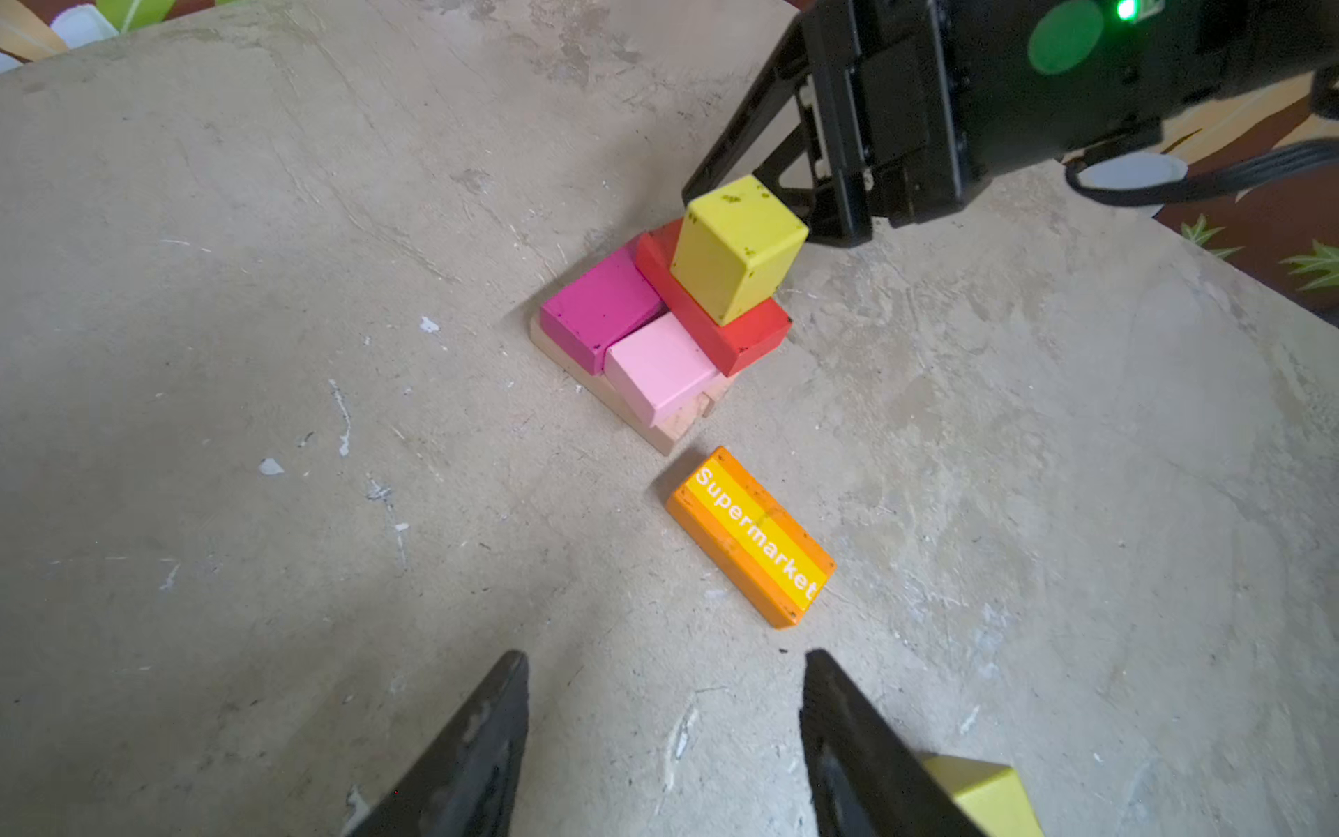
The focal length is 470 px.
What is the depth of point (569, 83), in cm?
28.7
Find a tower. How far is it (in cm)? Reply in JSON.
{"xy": [674, 319], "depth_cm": 18.0}
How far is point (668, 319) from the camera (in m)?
0.180
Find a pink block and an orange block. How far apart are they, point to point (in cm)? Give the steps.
Pink block: pixel (658, 367), depth ≈ 17.0 cm
Orange block: pixel (750, 536), depth ≈ 16.7 cm
Gap across the image ≈ 6.5 cm
Depth gap = 17.0 − 16.7 = 0.3 cm
Straight-line distance = √(gap across the image² + depth gap²) = √(6.5² + 0.3²) = 6.5 cm
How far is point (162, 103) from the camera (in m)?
0.219
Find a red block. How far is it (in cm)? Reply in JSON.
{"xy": [753, 337], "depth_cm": 16.9}
